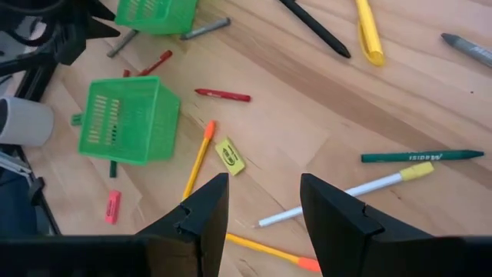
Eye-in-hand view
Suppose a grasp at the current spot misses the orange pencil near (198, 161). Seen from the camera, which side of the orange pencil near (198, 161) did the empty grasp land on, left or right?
right
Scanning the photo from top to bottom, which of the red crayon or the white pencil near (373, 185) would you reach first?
the red crayon
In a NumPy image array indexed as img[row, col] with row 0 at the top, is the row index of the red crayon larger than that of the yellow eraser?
no
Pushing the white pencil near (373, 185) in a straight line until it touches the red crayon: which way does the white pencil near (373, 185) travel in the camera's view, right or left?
left
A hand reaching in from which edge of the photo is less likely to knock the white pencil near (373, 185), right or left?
left
